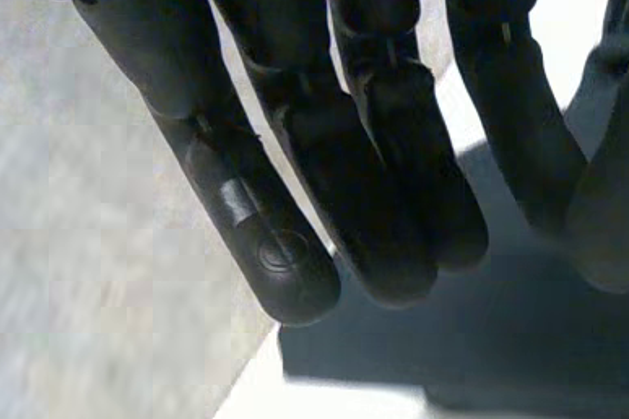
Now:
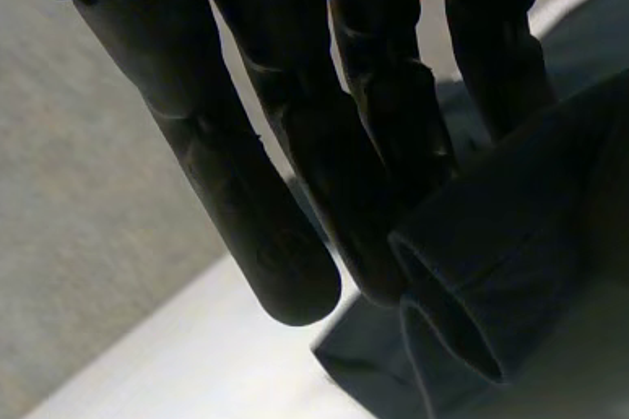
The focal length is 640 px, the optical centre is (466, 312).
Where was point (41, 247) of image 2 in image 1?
out of view
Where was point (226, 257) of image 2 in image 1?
out of view
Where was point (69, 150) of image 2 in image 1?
out of view
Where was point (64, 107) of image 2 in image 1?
out of view
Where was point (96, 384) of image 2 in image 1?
out of view
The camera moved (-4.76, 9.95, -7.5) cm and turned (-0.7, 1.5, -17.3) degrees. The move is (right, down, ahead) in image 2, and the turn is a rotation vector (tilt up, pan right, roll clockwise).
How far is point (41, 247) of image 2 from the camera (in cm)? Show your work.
In image 1: out of view, so can't triangulate
Depth by eye ~ 59.8 cm
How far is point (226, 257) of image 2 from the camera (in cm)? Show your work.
In image 1: out of view, so can't triangulate
Depth by eye ~ 66.6 cm
